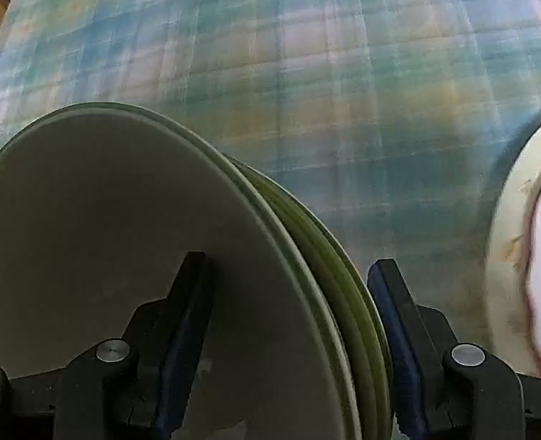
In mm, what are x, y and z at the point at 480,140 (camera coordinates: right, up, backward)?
(121, 44, -234)

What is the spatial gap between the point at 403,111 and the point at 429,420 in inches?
8.47

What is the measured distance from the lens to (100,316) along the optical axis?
13.3 cm

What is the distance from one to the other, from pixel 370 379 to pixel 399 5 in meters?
0.274

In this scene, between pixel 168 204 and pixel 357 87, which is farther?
pixel 357 87

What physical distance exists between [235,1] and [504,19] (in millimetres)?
205

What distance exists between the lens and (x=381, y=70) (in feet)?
0.869

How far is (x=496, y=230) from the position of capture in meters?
0.182

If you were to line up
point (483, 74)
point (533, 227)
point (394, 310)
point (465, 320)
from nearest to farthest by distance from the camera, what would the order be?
1. point (394, 310)
2. point (533, 227)
3. point (465, 320)
4. point (483, 74)

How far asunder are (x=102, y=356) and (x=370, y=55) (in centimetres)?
25.3

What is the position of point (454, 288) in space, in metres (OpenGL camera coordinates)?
(0.095, -0.038, -0.217)

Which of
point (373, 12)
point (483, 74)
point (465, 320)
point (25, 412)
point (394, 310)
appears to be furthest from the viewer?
point (373, 12)

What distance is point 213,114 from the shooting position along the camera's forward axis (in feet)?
0.956

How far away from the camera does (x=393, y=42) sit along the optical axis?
26.8 cm

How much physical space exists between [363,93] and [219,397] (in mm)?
204

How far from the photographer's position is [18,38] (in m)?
0.400

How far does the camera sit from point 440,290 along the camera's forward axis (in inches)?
8.61

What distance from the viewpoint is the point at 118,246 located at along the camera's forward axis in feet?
0.406

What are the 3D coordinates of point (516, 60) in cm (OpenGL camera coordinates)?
(15.8, 9.8, -23.9)

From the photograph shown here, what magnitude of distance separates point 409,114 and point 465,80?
1.72 inches

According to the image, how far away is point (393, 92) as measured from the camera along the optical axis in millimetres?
258

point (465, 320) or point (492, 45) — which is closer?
point (465, 320)

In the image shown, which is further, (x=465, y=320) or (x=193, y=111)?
(x=193, y=111)
